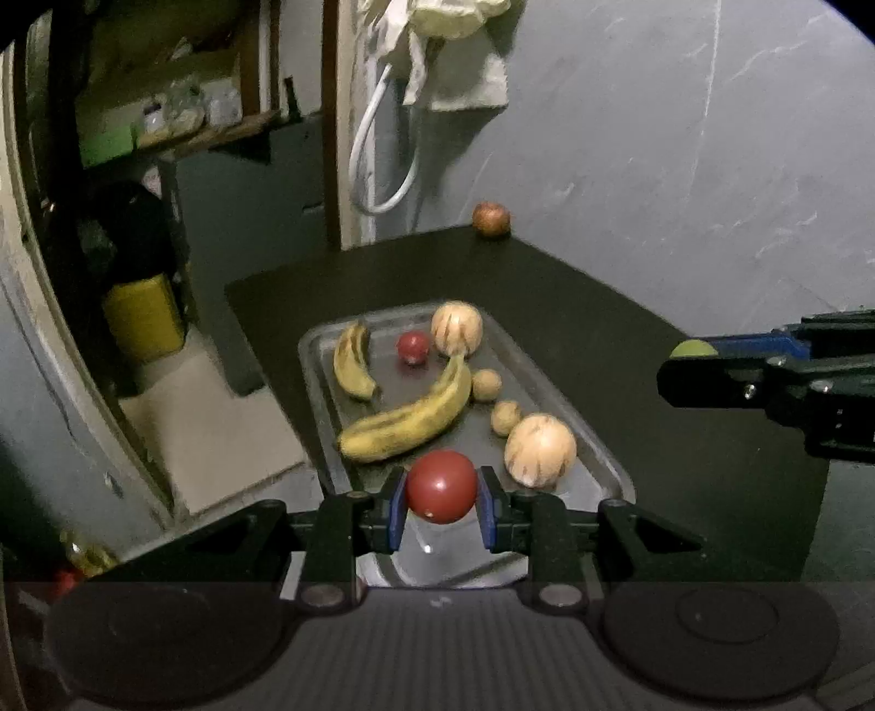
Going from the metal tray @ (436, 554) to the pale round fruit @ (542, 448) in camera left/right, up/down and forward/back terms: 7 cm to the right, 7 cm up and 2 cm forward.
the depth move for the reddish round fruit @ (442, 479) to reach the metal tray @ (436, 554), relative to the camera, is farther
